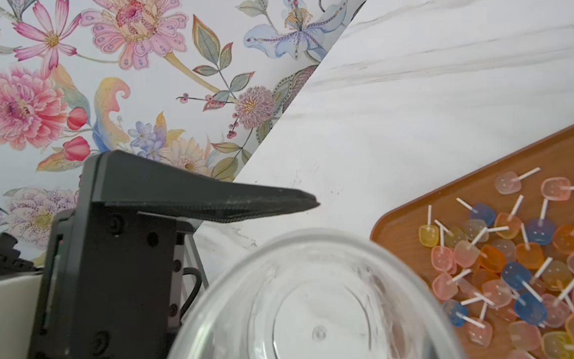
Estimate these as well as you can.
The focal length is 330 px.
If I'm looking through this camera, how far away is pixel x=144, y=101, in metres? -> Around 0.634m.
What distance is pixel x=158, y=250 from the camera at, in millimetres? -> Roughly 147mm.
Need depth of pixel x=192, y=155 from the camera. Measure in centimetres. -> It's about 71.8cm away.
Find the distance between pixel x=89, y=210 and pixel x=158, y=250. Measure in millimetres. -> 33mm
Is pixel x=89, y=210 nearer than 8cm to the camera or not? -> No
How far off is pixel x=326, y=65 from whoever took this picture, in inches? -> Estimated at 25.8in.
